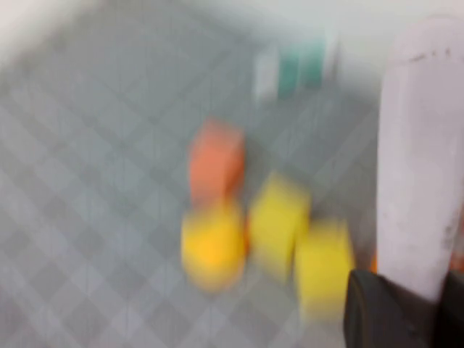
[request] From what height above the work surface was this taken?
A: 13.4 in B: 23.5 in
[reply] A
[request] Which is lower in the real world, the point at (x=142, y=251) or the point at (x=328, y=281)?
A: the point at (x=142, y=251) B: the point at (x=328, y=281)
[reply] A
